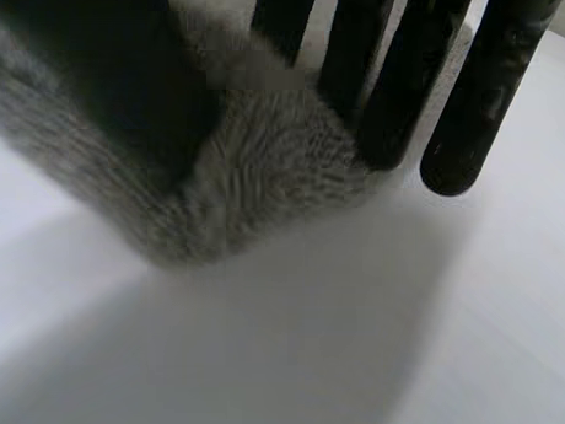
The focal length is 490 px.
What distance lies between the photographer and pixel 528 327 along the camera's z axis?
15.2 centimetres

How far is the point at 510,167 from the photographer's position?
220 mm

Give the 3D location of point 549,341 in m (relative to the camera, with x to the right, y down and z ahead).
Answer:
(0.084, 0.040, 0.150)

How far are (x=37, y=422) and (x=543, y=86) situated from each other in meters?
0.369

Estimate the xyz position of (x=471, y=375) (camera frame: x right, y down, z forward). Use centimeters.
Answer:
(5.2, 4.5, 13.3)

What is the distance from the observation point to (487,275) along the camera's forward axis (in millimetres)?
161

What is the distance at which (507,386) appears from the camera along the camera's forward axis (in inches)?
5.30

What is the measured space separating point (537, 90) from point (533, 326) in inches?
9.38

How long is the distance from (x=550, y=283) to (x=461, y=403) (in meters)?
0.069

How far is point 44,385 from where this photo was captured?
103mm

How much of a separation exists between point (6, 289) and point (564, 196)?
21.7 cm

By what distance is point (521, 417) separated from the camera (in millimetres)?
129

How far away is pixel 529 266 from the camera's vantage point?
0.564 feet

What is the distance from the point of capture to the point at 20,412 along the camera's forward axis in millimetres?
99

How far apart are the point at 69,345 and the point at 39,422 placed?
1.6 centimetres

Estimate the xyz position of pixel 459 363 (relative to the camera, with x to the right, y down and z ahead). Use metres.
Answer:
(0.049, 0.042, 0.135)

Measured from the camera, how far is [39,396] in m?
0.102
